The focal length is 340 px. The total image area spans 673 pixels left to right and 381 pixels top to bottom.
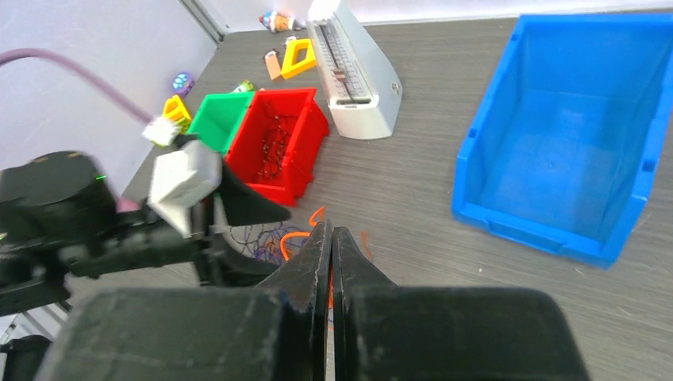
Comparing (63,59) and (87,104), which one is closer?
(63,59)

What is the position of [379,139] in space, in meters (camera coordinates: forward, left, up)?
(0.534, -0.064, 0.081)

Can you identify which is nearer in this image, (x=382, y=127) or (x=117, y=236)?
(x=117, y=236)

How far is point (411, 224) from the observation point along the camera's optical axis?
0.451m

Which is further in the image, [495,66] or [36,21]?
[36,21]

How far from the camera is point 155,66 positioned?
2.671 ft

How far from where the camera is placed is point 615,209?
12.31 inches

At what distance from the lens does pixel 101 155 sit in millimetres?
757

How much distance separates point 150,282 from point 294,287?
61.1 centimetres

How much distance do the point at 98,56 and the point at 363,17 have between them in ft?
1.838

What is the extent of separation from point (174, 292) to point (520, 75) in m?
0.492

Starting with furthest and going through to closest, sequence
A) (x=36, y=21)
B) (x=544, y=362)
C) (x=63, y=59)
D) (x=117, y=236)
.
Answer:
(x=63, y=59)
(x=36, y=21)
(x=117, y=236)
(x=544, y=362)

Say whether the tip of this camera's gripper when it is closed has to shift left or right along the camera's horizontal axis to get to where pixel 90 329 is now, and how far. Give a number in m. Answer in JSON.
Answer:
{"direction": "left", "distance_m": 0.020}

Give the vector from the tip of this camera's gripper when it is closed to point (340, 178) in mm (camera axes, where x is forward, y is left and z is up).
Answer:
(380, -6, 36)

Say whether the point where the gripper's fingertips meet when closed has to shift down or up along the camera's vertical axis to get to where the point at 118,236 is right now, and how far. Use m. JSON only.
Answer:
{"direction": "down", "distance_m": 0.022}

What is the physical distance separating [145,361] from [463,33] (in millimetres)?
645

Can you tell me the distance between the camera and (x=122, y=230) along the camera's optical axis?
0.968 ft

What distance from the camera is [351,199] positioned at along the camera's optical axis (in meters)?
0.504

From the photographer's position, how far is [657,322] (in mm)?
313

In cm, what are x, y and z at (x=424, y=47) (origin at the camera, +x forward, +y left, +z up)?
(58.8, -14.7, 24.9)

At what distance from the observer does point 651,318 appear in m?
0.315

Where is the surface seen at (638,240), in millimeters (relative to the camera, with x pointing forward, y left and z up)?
(346, -305, -50)

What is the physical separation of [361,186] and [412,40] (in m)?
0.294

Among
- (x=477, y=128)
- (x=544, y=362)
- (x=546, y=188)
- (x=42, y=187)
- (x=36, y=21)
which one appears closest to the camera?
(x=544, y=362)

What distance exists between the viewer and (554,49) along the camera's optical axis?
0.399 m

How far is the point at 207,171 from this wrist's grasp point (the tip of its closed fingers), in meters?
0.155

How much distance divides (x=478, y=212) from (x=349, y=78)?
0.244 meters
